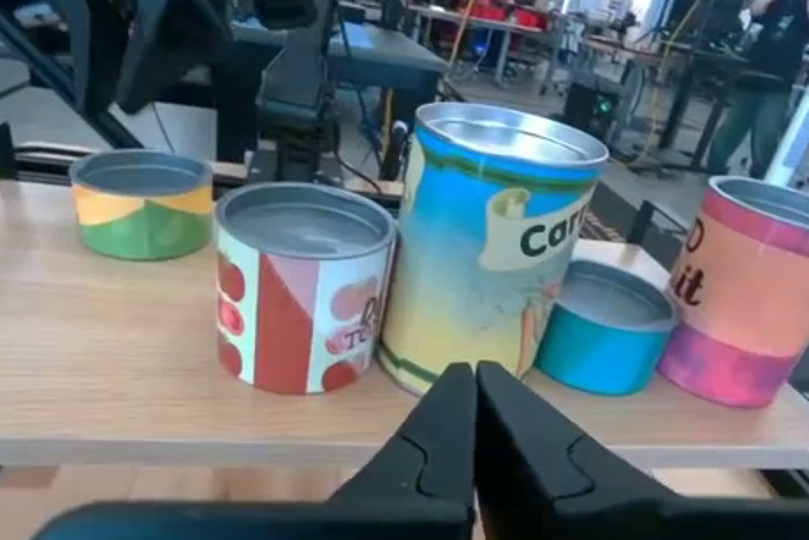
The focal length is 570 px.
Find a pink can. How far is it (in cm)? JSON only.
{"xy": [778, 243], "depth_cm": 21.7}
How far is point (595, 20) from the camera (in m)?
4.278
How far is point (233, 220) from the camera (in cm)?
20.4
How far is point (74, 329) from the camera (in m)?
0.220
